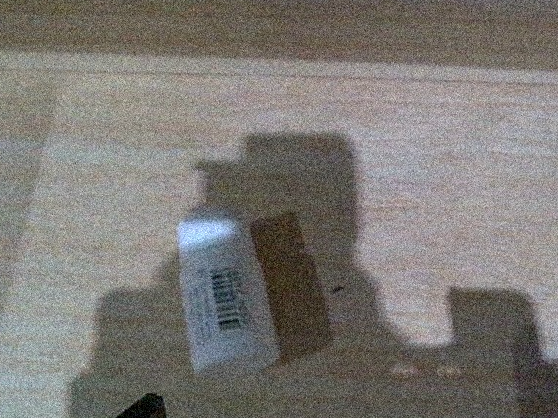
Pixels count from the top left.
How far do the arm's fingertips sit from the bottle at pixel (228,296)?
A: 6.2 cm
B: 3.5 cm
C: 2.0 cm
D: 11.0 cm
D: 11.0 cm

